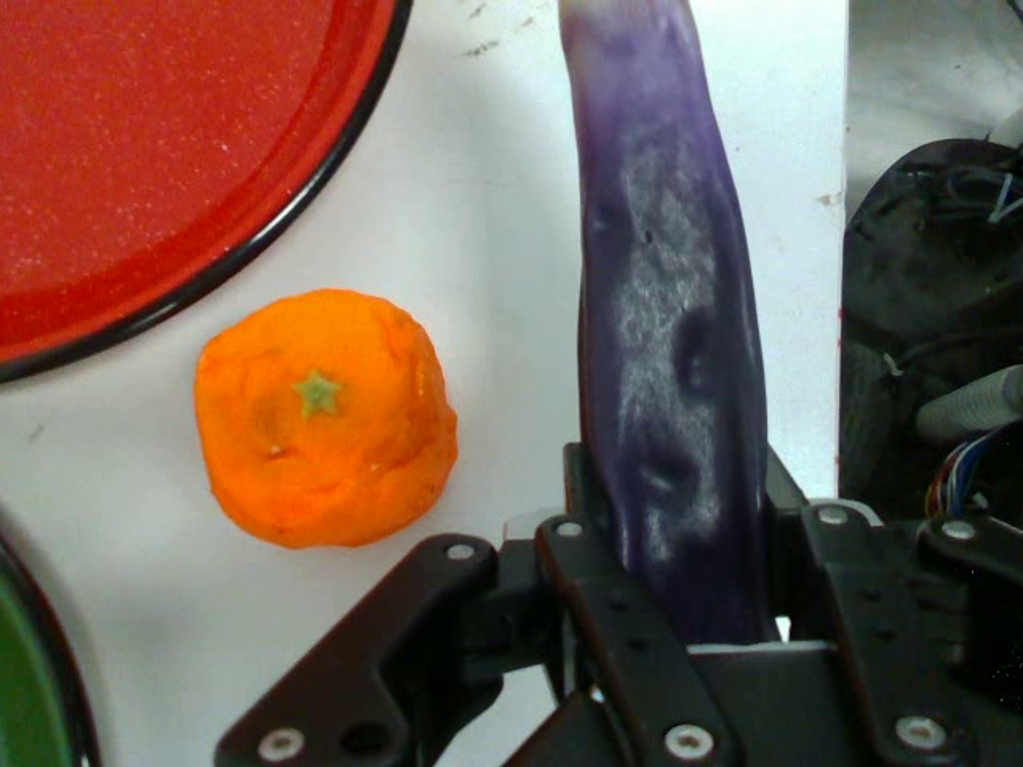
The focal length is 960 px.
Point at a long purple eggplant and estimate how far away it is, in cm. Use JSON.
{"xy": [668, 342], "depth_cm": 17.2}
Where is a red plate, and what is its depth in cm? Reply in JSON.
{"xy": [171, 131], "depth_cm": 26.2}
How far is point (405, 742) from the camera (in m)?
0.101
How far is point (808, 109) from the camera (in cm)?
27.4
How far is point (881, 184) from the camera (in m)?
0.666
